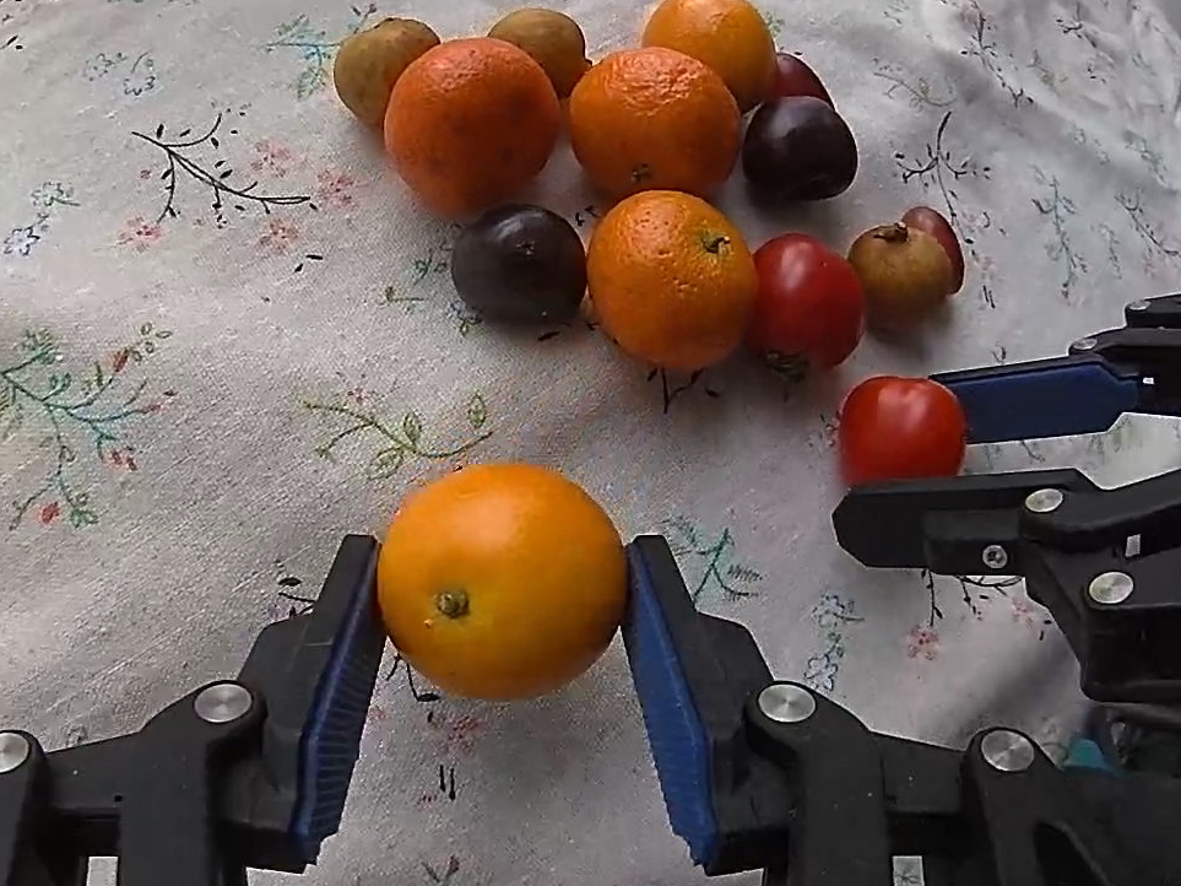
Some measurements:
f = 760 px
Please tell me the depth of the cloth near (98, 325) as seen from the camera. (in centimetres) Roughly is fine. The depth is 15 cm.
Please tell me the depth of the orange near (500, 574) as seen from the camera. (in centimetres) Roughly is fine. The depth is 10 cm.
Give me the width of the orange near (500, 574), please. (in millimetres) Close to 37 mm.
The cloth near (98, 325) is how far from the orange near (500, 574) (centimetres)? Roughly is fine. Estimated: 11 cm.
